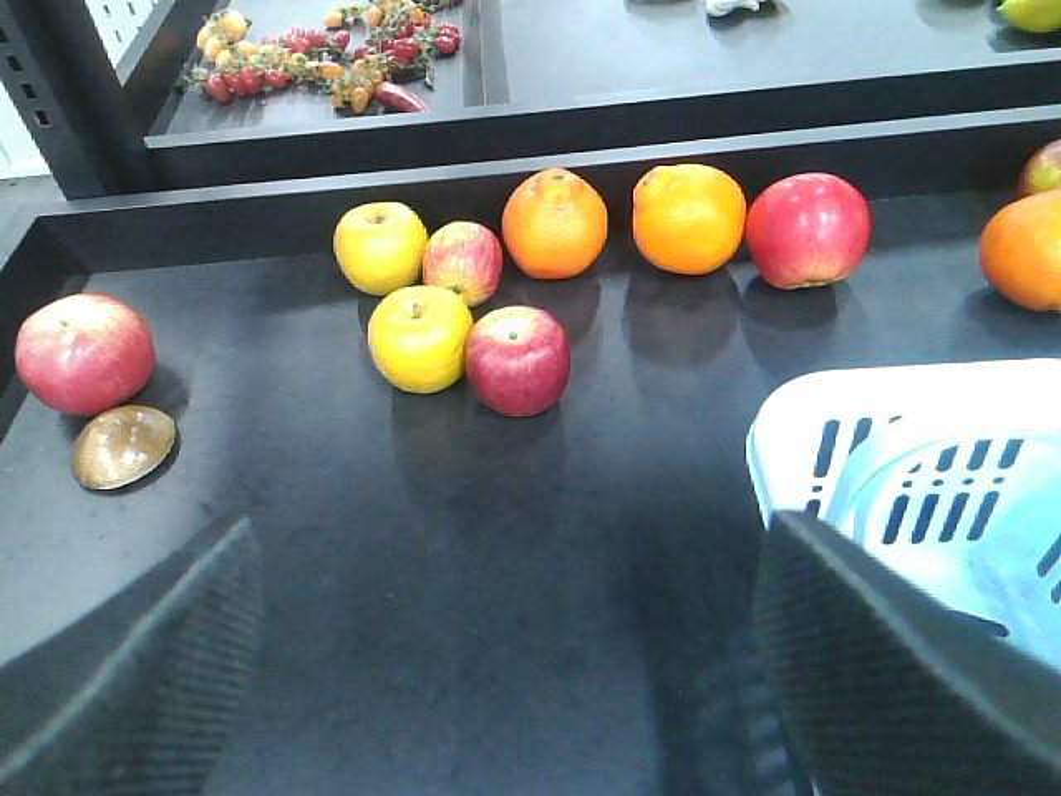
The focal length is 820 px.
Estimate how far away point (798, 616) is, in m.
0.107
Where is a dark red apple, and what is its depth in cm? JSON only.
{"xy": [87, 347], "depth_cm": 59.9}
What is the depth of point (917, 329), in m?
0.649
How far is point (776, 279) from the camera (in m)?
0.669
